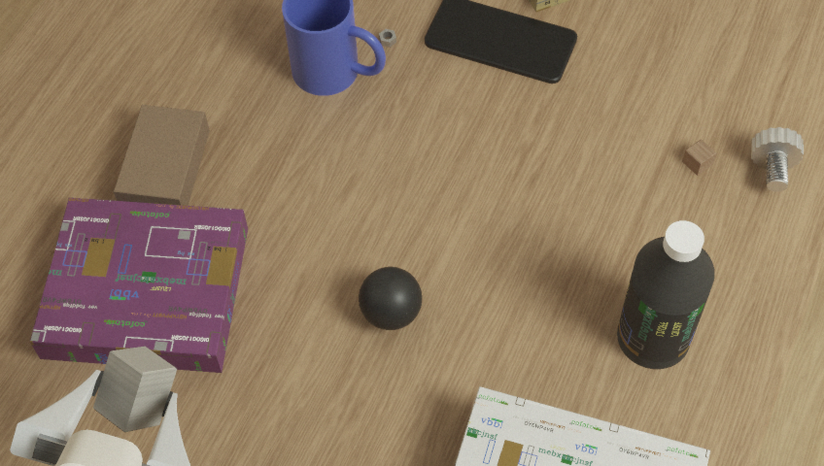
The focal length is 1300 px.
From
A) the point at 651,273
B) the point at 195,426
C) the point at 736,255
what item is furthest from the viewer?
the point at 736,255

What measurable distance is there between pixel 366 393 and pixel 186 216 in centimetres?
23.7

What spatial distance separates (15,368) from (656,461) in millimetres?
565

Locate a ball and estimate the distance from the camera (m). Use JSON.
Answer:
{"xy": [390, 298], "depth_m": 1.131}

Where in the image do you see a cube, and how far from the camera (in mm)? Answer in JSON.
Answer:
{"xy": [699, 157], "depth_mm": 1241}

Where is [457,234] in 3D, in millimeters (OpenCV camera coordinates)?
(43, 1, 1226)

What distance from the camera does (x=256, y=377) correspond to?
3.782 ft

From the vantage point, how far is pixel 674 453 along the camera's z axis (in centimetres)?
105.1

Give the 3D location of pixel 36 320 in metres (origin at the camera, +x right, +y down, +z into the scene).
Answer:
(-0.330, 0.077, 1.145)

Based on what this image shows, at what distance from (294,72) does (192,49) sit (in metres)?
0.121

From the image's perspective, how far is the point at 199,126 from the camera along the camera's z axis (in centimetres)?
125.5

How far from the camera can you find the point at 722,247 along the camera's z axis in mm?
1214

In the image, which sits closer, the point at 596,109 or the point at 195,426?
the point at 195,426

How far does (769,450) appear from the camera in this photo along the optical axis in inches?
81.37

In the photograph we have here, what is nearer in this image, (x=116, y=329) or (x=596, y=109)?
(x=116, y=329)

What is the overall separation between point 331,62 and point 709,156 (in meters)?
0.375

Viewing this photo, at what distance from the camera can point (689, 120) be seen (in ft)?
4.230

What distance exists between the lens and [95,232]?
3.907ft

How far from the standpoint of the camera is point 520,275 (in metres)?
1.202
